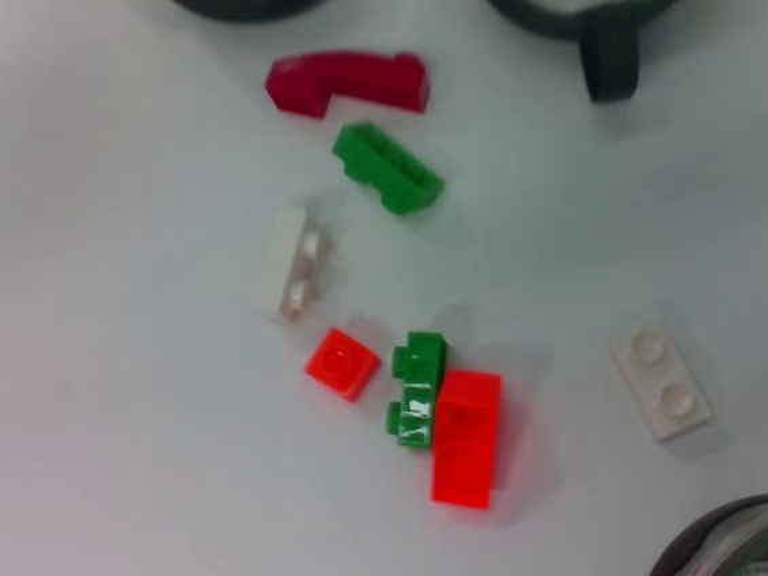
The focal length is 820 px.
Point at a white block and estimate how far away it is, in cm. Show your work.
Pixel: (644, 352)
Opposite edges: (632, 327), (685, 429)
Apparent span = √((685 - 632)² + (429 - 327)²) = 115 px
Actual span ≈ 3.1 cm
Distance from the camera = focal length × actual span / apparent span = 820 × 3.1 / 115 = 22.1 cm
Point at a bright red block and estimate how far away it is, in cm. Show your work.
Pixel: (343, 364)
Opposite edges: (318, 348), (367, 381)
Apparent span = √((367 - 318)² + (381 - 348)²) = 59 px
Actual span ≈ 1.7 cm
Distance from the camera = focal length × actual span / apparent span = 820 × 1.7 / 59 = 23.6 cm
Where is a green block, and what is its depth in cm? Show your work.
Pixel: (375, 160)
Opposite edges: (340, 133), (428, 205)
Apparent span = √((428 - 340)² + (205 - 133)²) = 114 px
Actual span ≈ 3.4 cm
Distance from the camera = focal length × actual span / apparent span = 820 × 3.4 / 114 = 24.5 cm
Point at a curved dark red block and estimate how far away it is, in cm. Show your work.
Pixel: (303, 83)
Opposite edges: (265, 88), (427, 79)
Apparent span = √((427 - 265)² + (88 - 79)²) = 162 px
Actual span ≈ 5.0 cm
Distance from the camera = focal length × actual span / apparent span = 820 × 5.0 / 162 = 25.3 cm
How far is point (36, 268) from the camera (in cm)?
26.3
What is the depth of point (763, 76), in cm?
25.5
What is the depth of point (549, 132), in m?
0.257
